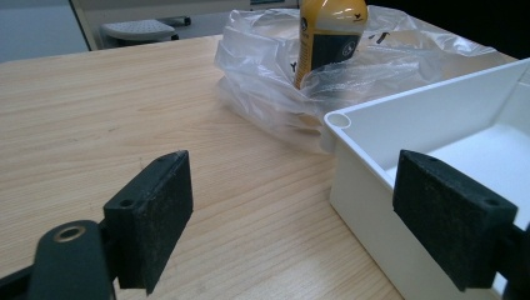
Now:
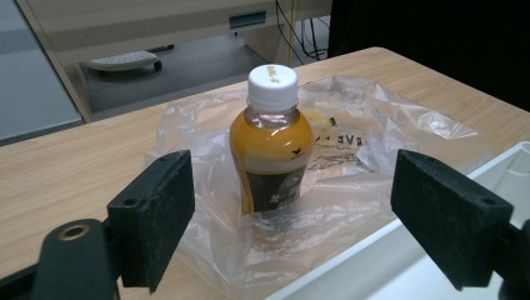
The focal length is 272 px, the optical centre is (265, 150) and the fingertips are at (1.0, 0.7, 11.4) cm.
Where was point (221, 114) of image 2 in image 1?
[272, 31]
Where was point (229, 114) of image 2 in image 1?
[278, 32]
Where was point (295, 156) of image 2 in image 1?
[356, 20]
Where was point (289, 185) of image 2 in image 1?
[344, 54]
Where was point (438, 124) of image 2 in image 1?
[460, 45]
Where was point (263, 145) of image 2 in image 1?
[332, 7]
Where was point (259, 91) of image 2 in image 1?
out of view
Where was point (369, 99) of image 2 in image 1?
[400, 26]
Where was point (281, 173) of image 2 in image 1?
[344, 34]
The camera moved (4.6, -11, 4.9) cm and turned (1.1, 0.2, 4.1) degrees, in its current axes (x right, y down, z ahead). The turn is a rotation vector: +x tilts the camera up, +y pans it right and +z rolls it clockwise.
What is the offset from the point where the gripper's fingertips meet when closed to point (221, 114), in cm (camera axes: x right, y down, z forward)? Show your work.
In image 1: (272, 31)
Lens distortion: small
Without the rotation = (272, 31) rotated by (-1.1, -0.2, -4.1) degrees = (263, 37)
Disparity in y = 37 - 114 = -77 px
Pixels from centre = 37 - 150 = -113 px
Depth = (focal length × move down - pixels from centre × move ahead) / disparity = (272 × (-11) - (-113) × 4.9) / (-77) = (-2992 - (-553.7)) / (-77) = -2438.3 / (-77) = 31.7 cm
Right of the camera = (x - centre x) × depth / focal length = (221 - 265) × 31.7 / 272 = -5.1 cm
Down from the camera = (y - centre y) × depth / focal length = (114 - 150) × 31.7 / 272 = -4.2 cm
Offset = (right, down, depth) - fingertips = (-5.1, -4.2, 31.7) - (1.0, 0.7, 11.4) = (-6.1, -4.9, 20.3) cm
Between the fingers? no
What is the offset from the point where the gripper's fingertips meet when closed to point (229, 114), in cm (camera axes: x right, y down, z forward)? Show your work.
In image 1: (278, 32)
Lens distortion: small
Without the rotation = (278, 32) rotated by (-1.1, -0.2, -4.1) degrees = (269, 38)
Disparity in y = 38 - 114 = -76 px
Pixels from centre = 38 - 150 = -112 px
Depth = (focal length × move down - pixels from centre × move ahead) / disparity = (272 × (-11) - (-112) × 4.9) / (-76) = (-2992 - (-548.8)) / (-76) = -2443.2 / (-76) = 32.1 cm
Right of the camera = (x - centre x) × depth / focal length = (229 - 265) × 32.1 / 272 = -4.2 cm
Down from the camera = (y - centre y) × depth / focal length = (114 - 150) × 32.1 / 272 = -4.2 cm
Offset = (right, down, depth) - fingertips = (-4.2, -4.2, 32.1) - (1.0, 0.7, 11.4) = (-5.2, -4.9, 20.7) cm
Between the fingers? no
